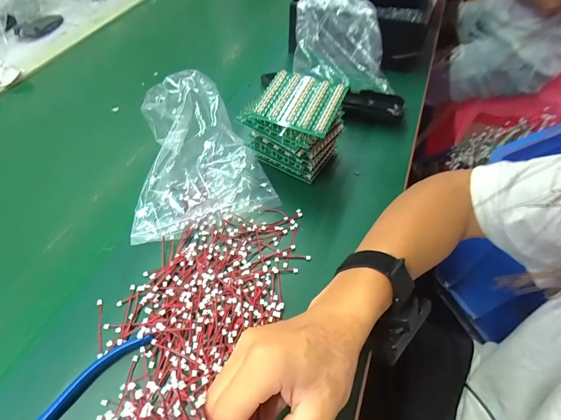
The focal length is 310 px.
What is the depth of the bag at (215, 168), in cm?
39.8
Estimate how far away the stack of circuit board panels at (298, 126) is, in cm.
38.5
